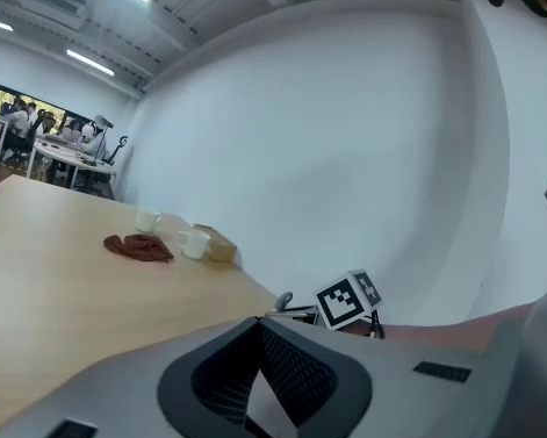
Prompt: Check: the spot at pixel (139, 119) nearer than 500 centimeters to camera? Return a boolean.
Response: true

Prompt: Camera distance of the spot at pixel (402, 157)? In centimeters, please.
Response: approximately 53.8 centimeters

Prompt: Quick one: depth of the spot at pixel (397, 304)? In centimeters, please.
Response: approximately 46.4 centimeters

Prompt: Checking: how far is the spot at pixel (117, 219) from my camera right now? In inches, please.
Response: approximately 23.9 inches

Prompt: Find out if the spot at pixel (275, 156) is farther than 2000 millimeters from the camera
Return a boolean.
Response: false

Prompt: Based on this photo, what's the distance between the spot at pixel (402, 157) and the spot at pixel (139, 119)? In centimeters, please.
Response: approximately 385.4 centimeters

